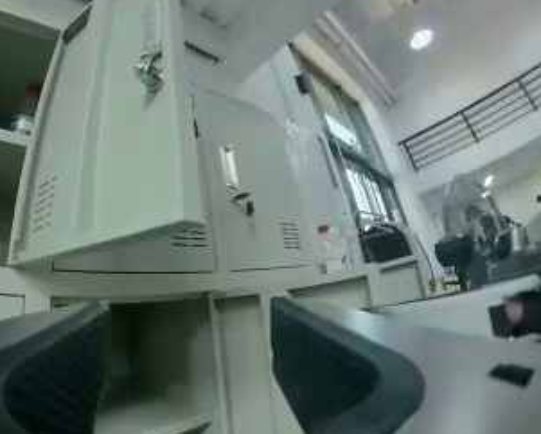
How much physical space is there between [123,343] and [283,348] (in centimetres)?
69.1

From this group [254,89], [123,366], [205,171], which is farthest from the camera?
[254,89]

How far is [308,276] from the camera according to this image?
0.67m

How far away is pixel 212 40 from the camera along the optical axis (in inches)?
53.70

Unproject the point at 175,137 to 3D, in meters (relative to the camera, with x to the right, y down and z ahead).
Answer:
(-0.059, -0.050, 0.159)

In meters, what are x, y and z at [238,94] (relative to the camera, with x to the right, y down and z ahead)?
(-0.175, -0.752, 1.568)

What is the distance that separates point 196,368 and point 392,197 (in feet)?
17.75

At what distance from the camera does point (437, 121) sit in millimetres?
5775

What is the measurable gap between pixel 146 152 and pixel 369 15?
560.3cm

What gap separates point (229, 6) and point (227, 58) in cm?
32.5

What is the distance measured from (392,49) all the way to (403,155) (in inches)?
95.41

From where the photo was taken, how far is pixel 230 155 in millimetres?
575

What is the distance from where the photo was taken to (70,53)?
29.6 centimetres

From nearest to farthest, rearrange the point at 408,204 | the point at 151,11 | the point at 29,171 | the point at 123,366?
the point at 151,11, the point at 29,171, the point at 123,366, the point at 408,204

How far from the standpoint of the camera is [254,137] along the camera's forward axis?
0.67 m

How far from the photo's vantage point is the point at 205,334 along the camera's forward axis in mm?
446

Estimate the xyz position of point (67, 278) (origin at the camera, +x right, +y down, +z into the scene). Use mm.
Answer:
(-233, 81, 262)

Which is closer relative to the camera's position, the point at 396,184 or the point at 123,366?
the point at 123,366

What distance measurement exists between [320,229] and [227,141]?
0.41 metres

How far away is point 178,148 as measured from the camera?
0.514ft

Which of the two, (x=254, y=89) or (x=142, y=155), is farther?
(x=254, y=89)

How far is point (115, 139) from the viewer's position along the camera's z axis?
7.91 inches

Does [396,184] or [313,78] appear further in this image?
[396,184]
